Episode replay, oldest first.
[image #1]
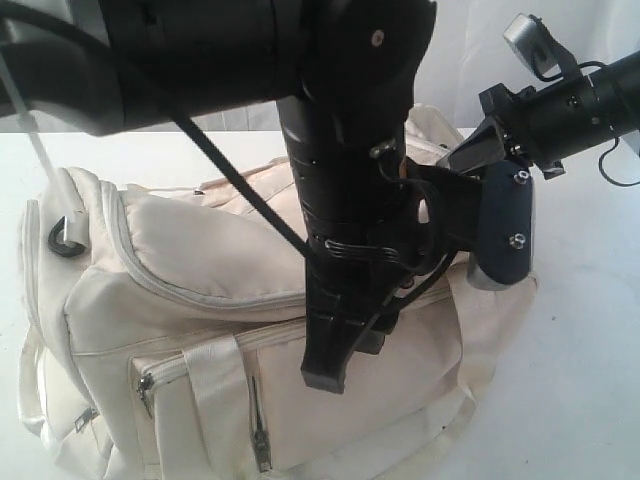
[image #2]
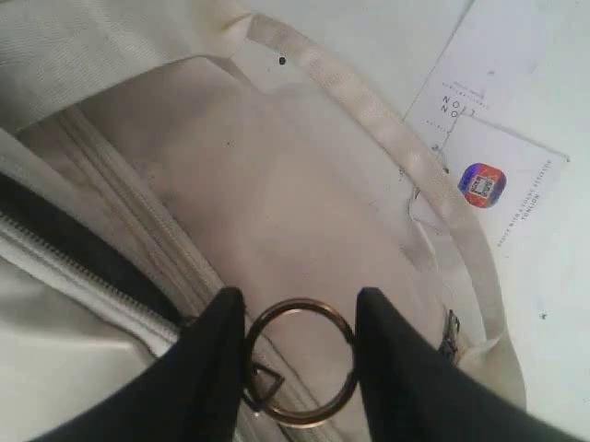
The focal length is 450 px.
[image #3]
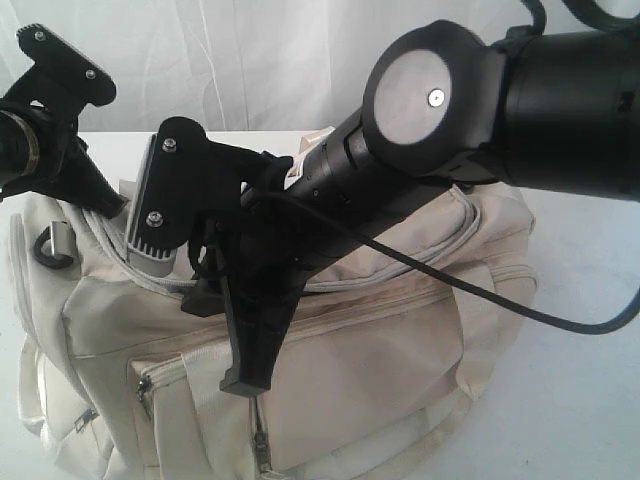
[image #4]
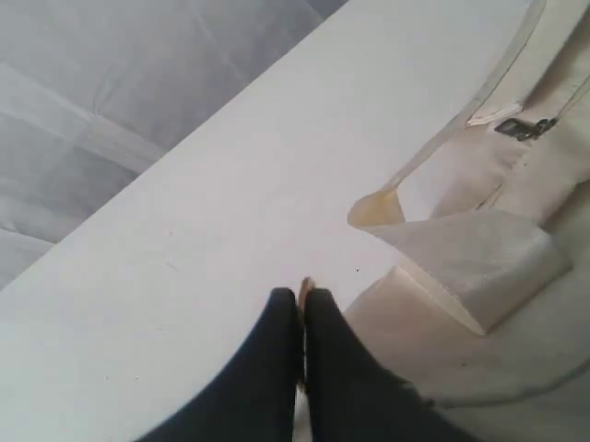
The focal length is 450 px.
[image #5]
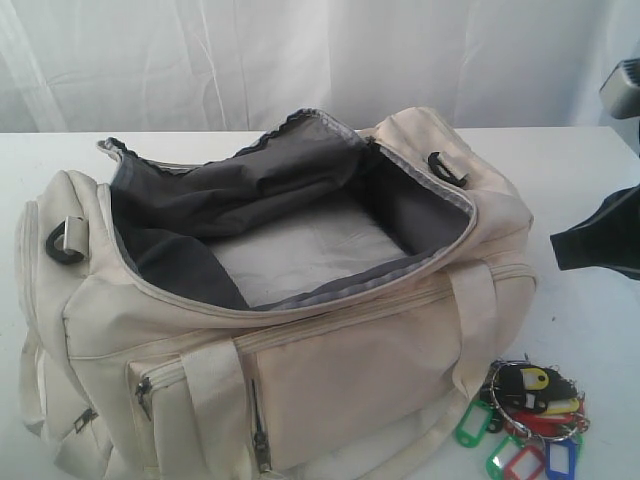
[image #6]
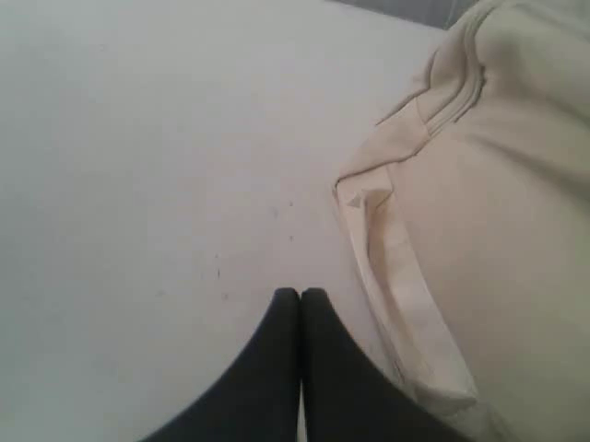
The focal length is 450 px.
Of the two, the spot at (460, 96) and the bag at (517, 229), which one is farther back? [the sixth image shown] spot at (460, 96)
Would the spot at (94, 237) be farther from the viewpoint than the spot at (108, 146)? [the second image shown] Nope
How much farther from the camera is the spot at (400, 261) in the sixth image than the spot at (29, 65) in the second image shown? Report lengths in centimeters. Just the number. 12.4
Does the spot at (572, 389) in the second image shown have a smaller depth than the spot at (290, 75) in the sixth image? Yep
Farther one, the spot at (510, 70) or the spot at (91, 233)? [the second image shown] spot at (510, 70)
